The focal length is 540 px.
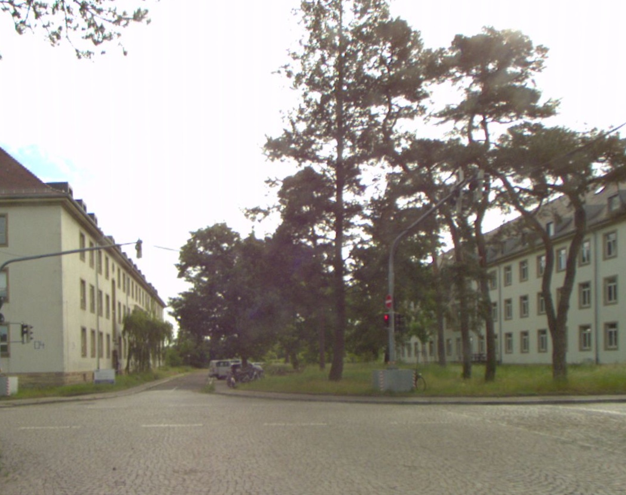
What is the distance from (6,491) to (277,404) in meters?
14.1

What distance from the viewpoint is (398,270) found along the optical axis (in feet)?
88.4

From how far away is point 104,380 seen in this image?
3144 cm

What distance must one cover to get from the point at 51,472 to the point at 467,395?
18.2 meters

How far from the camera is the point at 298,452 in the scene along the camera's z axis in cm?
940

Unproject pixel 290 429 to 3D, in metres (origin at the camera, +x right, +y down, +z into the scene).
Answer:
(-0.58, 4.32, 12.69)

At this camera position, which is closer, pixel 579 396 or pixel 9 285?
pixel 579 396

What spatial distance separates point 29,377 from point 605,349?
43.3 metres

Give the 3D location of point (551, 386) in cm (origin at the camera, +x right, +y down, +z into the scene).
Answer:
(911, 560, 2304)

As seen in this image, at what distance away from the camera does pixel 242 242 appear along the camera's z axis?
4356 cm

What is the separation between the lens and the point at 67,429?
12.2 metres

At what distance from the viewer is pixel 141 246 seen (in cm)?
2420

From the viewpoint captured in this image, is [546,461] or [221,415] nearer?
[546,461]

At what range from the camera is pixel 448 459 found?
30.1 ft

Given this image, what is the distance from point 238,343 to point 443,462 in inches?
1381

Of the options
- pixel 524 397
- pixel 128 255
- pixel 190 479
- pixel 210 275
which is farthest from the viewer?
pixel 128 255

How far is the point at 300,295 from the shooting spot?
2699cm

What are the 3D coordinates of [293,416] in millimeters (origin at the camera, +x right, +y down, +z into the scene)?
(-605, 4811, 15257)

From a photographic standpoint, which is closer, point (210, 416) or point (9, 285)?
point (210, 416)

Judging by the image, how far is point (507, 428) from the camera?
1342 centimetres

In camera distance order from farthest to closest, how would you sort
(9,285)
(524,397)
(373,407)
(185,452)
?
1. (9,285)
2. (524,397)
3. (373,407)
4. (185,452)

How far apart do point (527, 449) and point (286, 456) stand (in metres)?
4.60

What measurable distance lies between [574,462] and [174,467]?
256 inches
